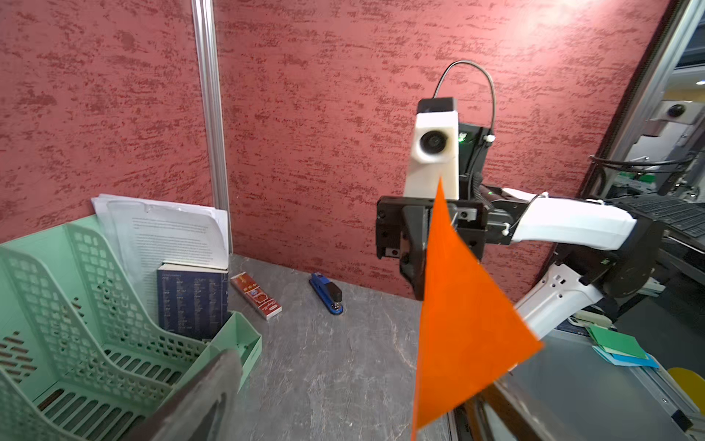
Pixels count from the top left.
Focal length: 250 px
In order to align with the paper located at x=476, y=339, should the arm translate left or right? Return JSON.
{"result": "right"}

